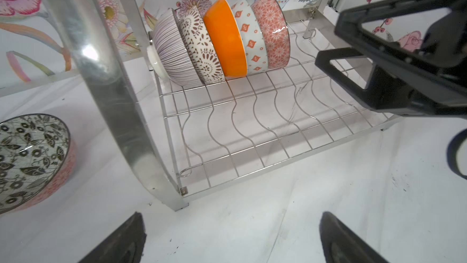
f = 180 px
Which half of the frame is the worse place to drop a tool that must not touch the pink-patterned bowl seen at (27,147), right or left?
left
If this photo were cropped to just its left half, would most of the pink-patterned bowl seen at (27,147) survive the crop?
yes
